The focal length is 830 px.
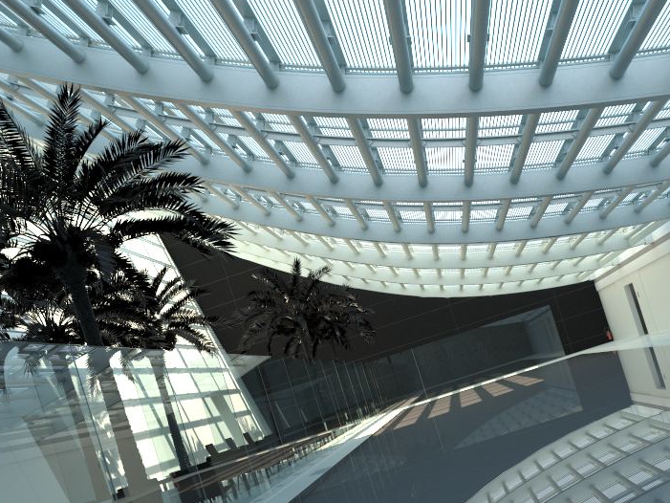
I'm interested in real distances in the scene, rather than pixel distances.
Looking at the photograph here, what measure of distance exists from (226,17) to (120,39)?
2.31 meters

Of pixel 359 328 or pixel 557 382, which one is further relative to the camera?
pixel 359 328

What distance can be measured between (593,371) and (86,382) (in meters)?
15.0

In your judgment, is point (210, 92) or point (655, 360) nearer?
point (210, 92)

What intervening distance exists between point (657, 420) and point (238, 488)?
7255 millimetres

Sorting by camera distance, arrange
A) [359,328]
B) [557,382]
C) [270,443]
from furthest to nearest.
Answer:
[359,328] > [557,382] > [270,443]

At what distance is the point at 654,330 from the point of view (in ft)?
106

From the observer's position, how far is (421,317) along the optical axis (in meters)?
42.3

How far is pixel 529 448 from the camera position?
9419mm

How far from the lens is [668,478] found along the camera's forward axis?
546 cm

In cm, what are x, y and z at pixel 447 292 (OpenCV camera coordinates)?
(566, 204, 4179)

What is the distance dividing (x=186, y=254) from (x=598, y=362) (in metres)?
25.7

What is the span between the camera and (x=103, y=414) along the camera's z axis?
9.47 meters

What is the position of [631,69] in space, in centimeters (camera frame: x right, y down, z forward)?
(404, -245, 1165)

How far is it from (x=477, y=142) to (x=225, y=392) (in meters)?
6.24

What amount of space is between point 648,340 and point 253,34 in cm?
2123

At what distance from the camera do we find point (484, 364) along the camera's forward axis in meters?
40.3

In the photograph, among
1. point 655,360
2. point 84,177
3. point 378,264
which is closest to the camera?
point 84,177

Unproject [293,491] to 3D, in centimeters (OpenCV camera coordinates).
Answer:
(-70, 397, 1354)

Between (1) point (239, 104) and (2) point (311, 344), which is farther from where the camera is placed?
(2) point (311, 344)

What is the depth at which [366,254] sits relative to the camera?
30.3m

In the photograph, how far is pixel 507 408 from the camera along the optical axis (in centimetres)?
1722

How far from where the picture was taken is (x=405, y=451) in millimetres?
14442
